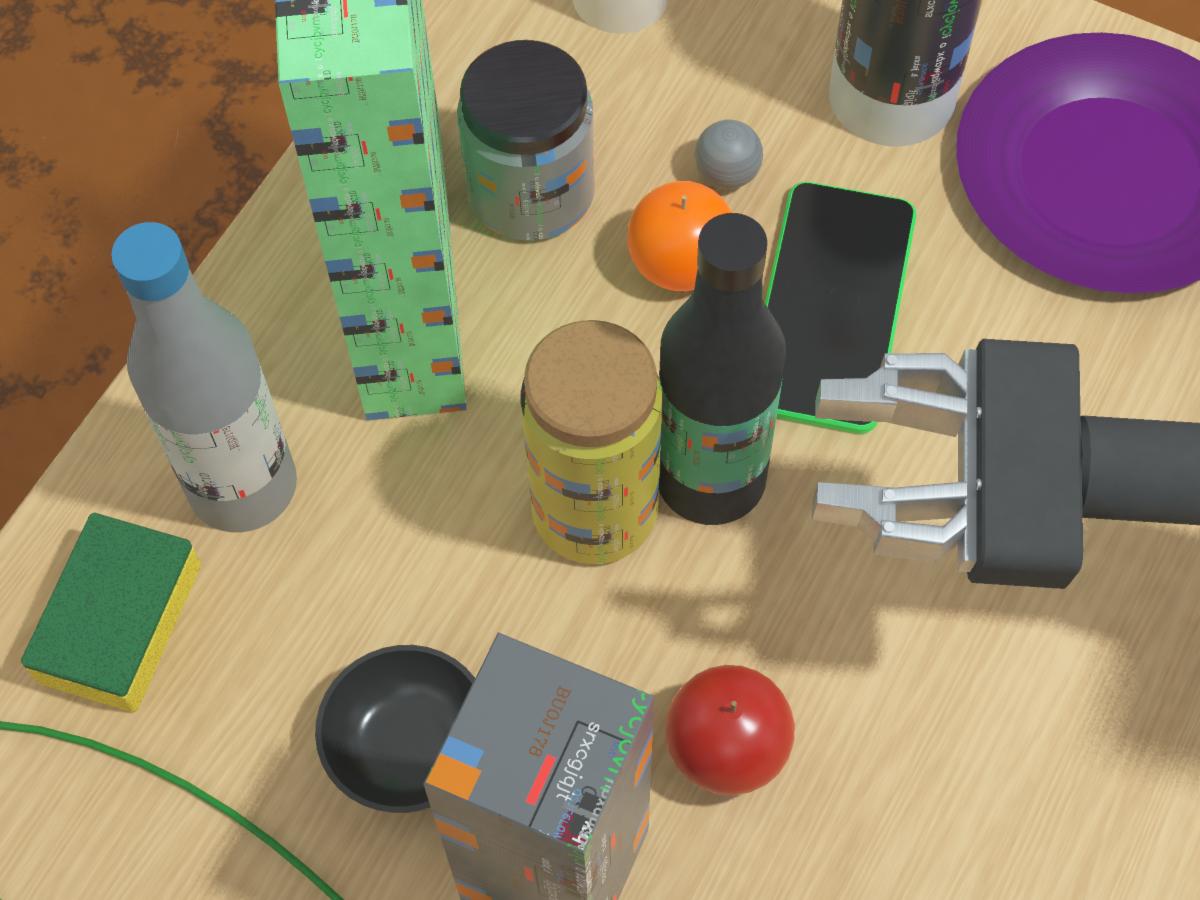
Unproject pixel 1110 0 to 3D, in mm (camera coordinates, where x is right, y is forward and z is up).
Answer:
(557, 2092, 491)

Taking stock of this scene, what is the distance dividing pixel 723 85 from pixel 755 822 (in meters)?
0.452

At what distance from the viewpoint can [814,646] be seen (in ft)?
3.253

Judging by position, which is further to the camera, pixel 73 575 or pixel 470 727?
pixel 73 575

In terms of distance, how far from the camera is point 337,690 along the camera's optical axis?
95.8 cm

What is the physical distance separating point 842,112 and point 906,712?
368mm

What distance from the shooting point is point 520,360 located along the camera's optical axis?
1070mm

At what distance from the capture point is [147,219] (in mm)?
1979

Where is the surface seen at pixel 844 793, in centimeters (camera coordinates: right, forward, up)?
(12.2, 95.7, -17.1)

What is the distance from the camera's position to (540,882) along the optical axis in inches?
32.28

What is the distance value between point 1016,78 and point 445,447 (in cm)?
40.7

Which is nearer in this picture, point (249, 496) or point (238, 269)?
point (249, 496)

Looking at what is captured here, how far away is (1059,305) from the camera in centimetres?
108.2

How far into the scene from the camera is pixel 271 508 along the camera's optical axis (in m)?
1.016

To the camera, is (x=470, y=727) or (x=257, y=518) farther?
(x=257, y=518)

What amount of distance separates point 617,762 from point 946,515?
203 mm

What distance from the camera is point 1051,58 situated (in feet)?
3.749
